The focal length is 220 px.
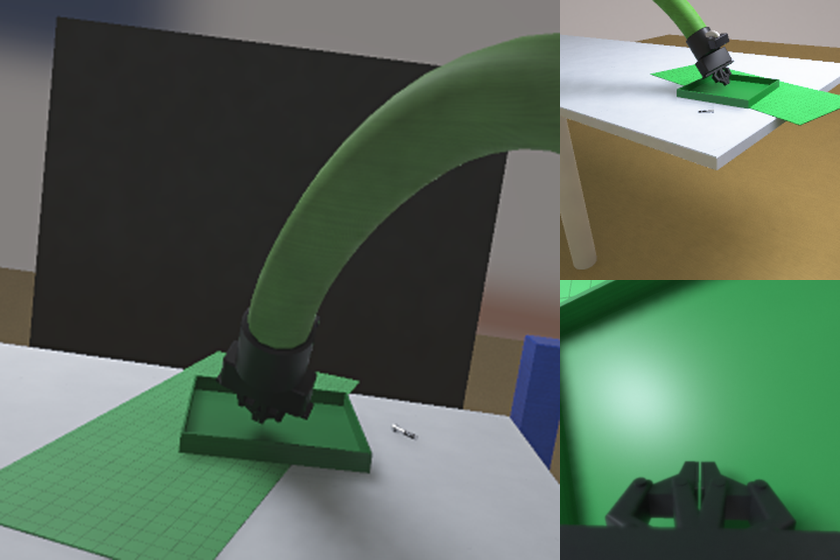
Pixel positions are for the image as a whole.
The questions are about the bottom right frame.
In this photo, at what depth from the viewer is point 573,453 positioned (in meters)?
0.13

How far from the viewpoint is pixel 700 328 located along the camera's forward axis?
5.29 inches

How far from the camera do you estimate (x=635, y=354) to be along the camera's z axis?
14.0cm

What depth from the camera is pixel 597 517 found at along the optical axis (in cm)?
11.8

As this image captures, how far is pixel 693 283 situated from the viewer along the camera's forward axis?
143mm

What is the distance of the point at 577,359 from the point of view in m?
0.15

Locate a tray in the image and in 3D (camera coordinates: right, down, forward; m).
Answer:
(768, 386), at (0.035, -0.016, 0.118)

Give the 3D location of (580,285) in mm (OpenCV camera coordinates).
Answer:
(-84, -92, 167)

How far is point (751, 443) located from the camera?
0.367 feet

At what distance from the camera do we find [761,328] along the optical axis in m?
0.13

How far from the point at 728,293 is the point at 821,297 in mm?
48

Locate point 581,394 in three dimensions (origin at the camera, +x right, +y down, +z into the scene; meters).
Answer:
(-0.074, -0.015, 0.141)
